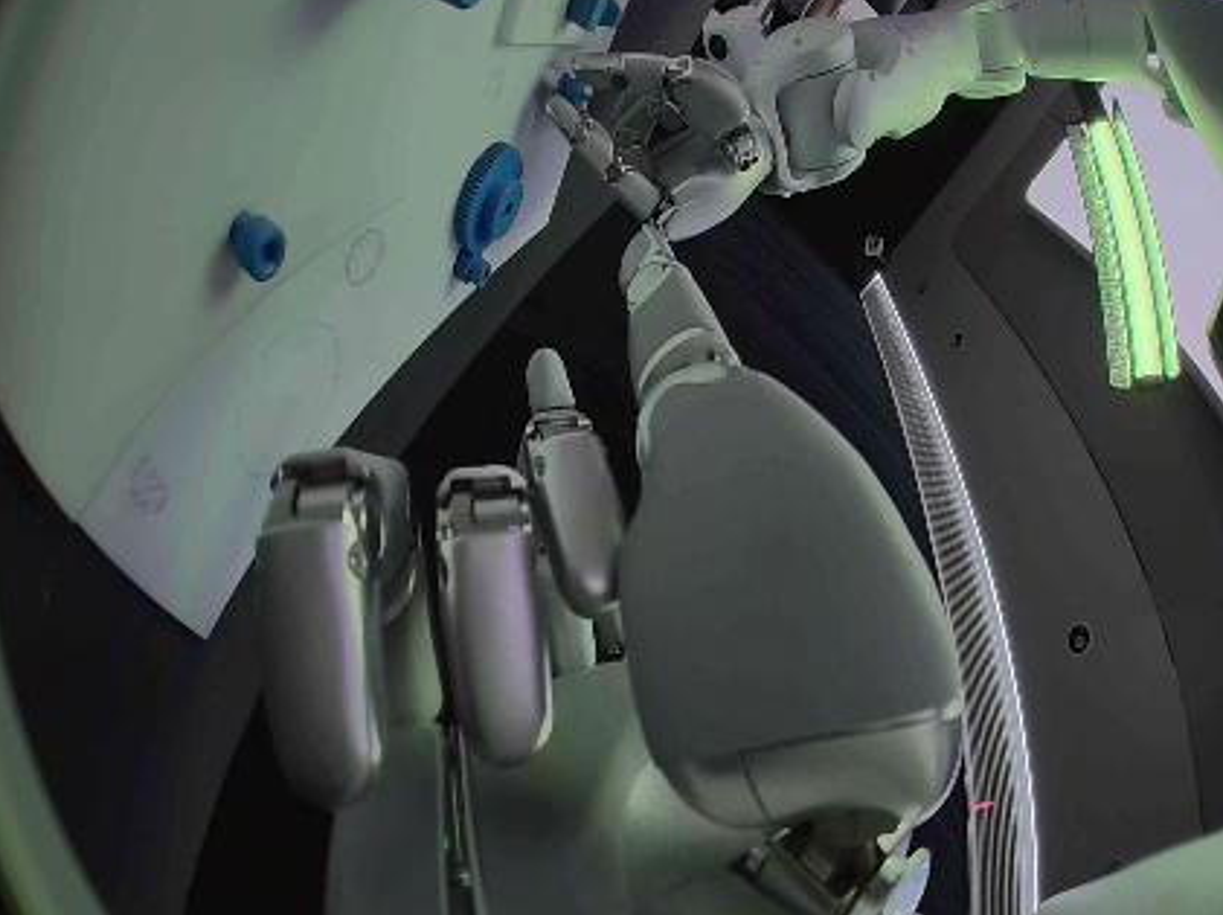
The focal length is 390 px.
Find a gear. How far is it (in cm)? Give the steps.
Pixel: (489, 201)
Endpoints: (458, 278), (511, 146)
Span in the image = √((511 - 458)² + (278 - 146)²) = 142 px
Actual span ≈ 7.8 cm
Distance = focal length · actual span / span in the image = 390 · 7.8 / 142 = 21.4 cm
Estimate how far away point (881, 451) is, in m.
1.49
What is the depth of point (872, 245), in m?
2.33
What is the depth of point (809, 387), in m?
1.35
